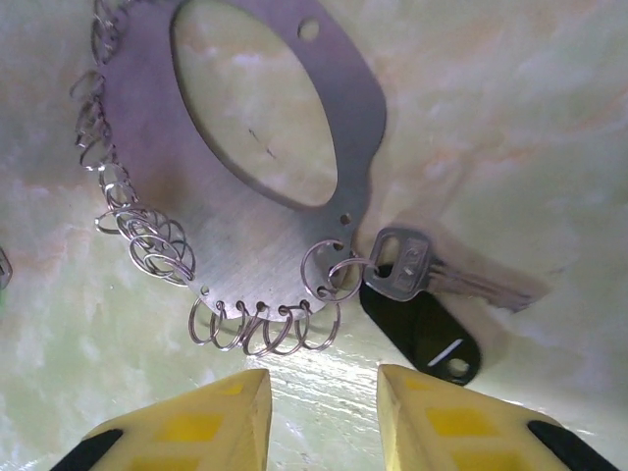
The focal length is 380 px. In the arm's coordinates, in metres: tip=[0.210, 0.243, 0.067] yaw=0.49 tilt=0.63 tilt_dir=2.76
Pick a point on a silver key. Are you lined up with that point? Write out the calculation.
Silver key: at (404, 263)
Where the gripper would land if lowered straight down: (382, 339)
Gap right in the image ≈ 0.009 m
Gap up in the image ≈ 0.027 m
Image right, in the arm's axes = (cos(yaw), sin(yaw)) = (cos(0.49), sin(0.49)) = (0.882, 0.471)
Image up, in the arm's axes = (-sin(yaw), cos(yaw)) = (-0.471, 0.882)
Move = gap right * image right + gap up * image up = 0.009 * (0.882, 0.471) + 0.027 * (-0.471, 0.882) = (-0.005, 0.028) m
Goal = tip + move = (0.210, 0.243) + (-0.005, 0.028) = (0.205, 0.271) m
Length of the move = sqrt((-0.005)^2 + 0.028^2) = 0.028 m
Lined up (within 0.02 m)? 0.028 >= 0.02, so no
